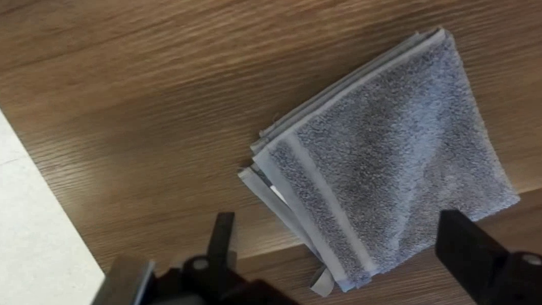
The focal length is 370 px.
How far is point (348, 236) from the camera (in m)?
0.35
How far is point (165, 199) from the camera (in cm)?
35.5
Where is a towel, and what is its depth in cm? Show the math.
Position in the image: (382, 153)
Edges: (280, 218), (479, 111)
Size in the image = sqrt((479 - 280)^2 + (218 - 111)^2) = 226 px
Physical size: about 19.2 cm
Depth = focal length * physical size / size in the image = 370 * 19.2 / 226 = 31.4 cm
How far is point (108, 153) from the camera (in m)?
0.33
